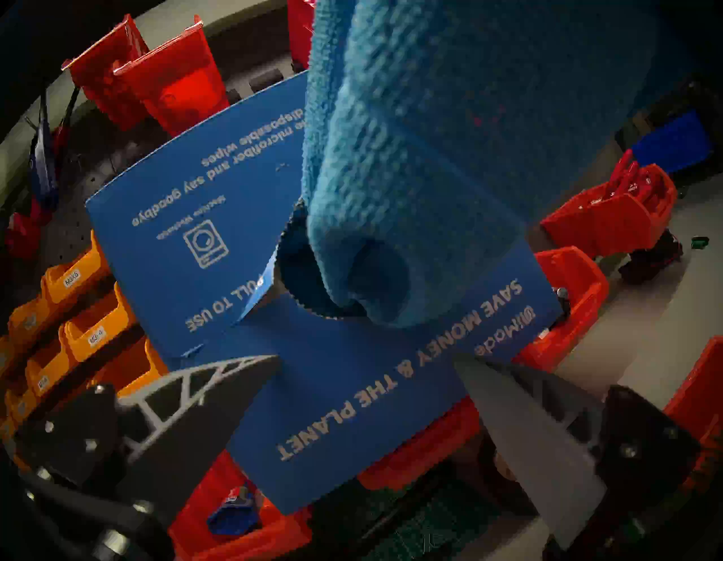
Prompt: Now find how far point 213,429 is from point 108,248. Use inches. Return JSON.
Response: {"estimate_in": 3.7}

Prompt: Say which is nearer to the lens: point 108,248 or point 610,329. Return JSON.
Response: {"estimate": "point 108,248"}

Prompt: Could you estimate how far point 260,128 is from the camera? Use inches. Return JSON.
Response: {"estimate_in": 4.7}

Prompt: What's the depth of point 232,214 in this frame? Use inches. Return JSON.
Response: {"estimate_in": 4.5}

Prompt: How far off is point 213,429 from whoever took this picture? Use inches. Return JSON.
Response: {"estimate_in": 2.9}

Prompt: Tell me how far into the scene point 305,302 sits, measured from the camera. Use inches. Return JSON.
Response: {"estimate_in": 4.6}

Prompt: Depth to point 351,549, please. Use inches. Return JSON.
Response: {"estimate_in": 9.1}

